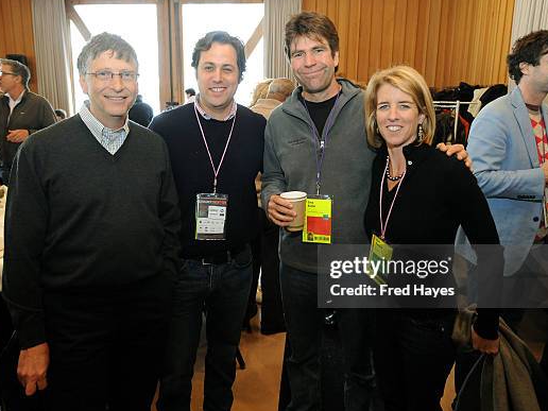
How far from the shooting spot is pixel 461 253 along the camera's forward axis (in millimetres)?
2279

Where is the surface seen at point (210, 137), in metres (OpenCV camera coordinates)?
(-0.25, -0.27, 1.70)

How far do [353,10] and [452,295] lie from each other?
7190mm

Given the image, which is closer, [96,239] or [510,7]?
[96,239]

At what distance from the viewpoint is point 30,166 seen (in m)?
1.27

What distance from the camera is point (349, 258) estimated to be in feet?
5.40

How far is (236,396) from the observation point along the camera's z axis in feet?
7.82

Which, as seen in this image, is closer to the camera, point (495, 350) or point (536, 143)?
point (495, 350)

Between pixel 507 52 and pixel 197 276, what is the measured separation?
5233mm

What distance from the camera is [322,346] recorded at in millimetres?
1902

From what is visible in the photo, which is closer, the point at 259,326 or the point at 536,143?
the point at 536,143

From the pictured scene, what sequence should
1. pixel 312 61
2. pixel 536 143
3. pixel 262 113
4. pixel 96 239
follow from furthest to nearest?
pixel 262 113
pixel 536 143
pixel 312 61
pixel 96 239

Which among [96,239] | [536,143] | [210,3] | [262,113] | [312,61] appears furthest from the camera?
[210,3]

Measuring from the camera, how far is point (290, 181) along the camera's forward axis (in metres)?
1.67

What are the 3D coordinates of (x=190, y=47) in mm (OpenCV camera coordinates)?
(-1533, -2902, 7798)

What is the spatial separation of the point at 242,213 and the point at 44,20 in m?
8.05

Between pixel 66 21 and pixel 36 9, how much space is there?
0.54m

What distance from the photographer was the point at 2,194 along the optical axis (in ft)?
9.89

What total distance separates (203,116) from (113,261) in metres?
0.68

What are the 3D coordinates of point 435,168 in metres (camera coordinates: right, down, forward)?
(0.51, -0.12, 1.37)

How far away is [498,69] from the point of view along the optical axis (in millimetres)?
5510

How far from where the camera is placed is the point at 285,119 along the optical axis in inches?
67.4

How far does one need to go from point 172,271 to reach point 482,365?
1.10 metres
